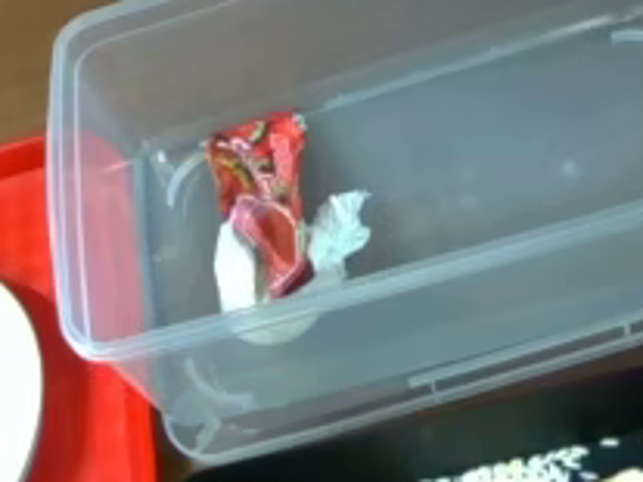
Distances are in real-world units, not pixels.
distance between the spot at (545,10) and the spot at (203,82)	176 mm
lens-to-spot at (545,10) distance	506 mm
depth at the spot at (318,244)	446 mm
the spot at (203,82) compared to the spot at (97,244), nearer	the spot at (97,244)
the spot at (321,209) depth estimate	465 mm
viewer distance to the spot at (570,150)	486 mm
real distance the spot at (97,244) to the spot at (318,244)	96 mm
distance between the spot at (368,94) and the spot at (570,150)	108 mm
